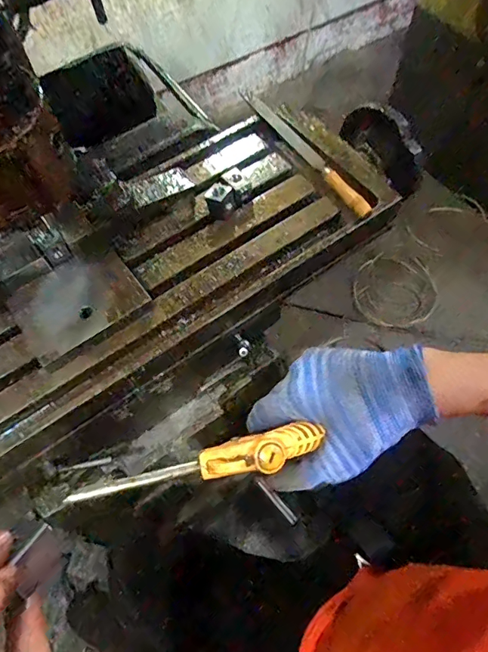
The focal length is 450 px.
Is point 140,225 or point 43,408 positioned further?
point 140,225

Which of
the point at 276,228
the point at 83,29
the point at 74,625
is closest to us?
the point at 276,228

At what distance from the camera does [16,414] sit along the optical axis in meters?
0.459

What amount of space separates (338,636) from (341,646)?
1.4cm

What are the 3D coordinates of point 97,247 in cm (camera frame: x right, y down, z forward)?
(-16.5, -8.8, 51.0)

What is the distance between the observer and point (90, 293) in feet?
1.615

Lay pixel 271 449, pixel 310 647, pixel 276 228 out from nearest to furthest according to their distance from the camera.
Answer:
pixel 271 449, pixel 310 647, pixel 276 228

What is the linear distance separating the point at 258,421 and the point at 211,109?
5.953 feet

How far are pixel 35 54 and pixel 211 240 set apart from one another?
1200 mm

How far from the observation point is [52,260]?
49.9 cm

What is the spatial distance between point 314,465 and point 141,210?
36.0 centimetres

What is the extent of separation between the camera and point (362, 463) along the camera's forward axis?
0.280 meters

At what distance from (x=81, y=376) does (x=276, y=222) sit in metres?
0.290

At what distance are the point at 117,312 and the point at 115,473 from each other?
243 millimetres

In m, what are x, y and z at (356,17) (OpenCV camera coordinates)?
(0.464, -1.277, 1.876)

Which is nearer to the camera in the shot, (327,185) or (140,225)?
(140,225)

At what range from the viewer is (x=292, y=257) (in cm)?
54.0

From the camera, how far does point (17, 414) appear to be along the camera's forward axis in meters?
0.459

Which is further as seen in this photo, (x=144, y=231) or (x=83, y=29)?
(x=83, y=29)

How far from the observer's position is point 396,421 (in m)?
0.289

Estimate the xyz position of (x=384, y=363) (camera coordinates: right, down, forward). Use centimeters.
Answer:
(9.6, 2.6, 31.1)

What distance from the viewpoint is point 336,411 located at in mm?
286

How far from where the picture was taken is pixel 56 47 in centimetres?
135.4
